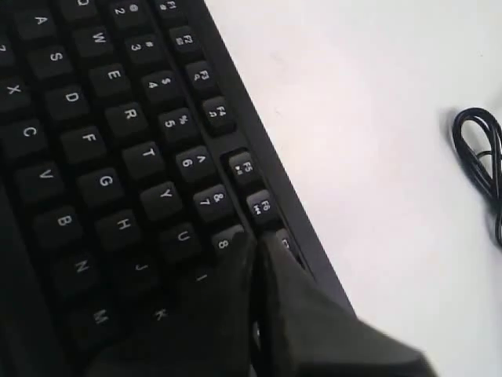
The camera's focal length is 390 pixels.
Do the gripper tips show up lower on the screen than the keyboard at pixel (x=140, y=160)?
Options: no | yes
yes
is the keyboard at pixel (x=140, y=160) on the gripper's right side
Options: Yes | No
No
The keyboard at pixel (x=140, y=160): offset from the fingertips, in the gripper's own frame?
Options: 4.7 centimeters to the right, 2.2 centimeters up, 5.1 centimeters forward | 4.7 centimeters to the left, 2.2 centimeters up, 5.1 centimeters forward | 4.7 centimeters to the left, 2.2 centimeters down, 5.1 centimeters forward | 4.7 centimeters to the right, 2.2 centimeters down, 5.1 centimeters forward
4.7 centimeters to the left, 2.2 centimeters up, 5.1 centimeters forward
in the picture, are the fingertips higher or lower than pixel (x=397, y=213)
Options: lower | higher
lower
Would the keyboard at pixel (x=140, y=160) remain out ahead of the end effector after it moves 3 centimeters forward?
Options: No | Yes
Yes
